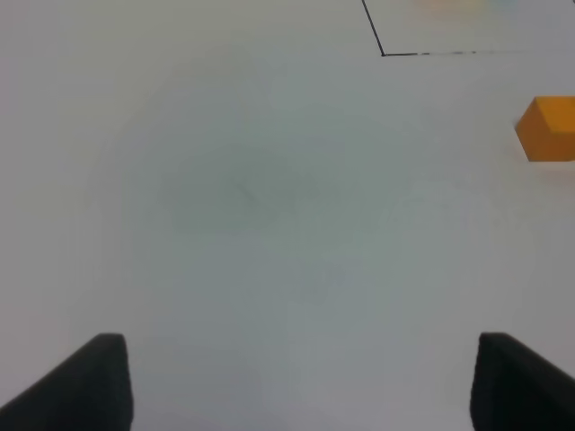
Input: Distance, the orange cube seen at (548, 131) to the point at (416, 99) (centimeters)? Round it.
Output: 11 cm
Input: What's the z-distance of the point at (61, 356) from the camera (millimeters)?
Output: 314 mm
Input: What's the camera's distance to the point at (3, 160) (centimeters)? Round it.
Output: 40 cm
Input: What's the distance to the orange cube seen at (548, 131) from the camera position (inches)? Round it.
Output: 17 in
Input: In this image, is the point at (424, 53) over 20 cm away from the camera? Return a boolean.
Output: True
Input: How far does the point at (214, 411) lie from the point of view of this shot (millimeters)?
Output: 304 mm
